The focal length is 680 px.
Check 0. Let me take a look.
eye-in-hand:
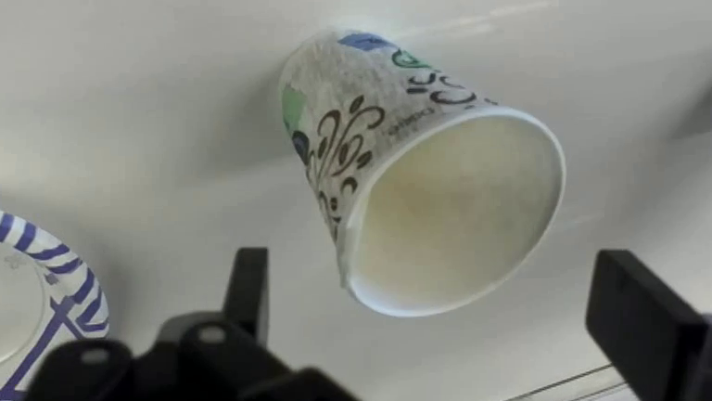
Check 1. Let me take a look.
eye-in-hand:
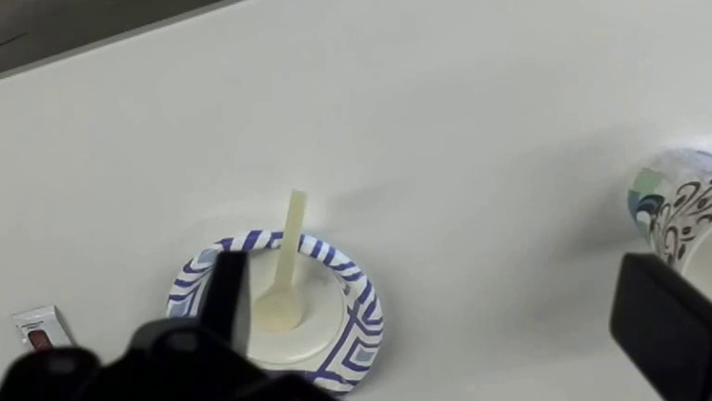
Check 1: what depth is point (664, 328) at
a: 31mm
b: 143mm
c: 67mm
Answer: b
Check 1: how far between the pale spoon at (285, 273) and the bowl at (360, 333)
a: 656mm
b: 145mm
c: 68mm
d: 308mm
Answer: c
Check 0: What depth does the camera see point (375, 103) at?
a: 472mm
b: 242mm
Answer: b
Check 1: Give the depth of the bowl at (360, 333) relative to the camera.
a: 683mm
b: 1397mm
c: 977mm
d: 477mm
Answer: d
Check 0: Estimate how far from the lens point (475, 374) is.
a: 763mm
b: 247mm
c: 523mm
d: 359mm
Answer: c
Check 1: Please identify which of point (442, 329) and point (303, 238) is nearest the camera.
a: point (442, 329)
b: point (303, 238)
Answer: b
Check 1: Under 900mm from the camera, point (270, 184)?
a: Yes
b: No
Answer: a
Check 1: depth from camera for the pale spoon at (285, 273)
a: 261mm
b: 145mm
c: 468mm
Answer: c
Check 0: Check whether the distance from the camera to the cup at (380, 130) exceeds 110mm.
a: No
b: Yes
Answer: b
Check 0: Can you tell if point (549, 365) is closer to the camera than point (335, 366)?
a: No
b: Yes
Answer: a
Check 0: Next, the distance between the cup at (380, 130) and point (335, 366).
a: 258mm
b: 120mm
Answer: a
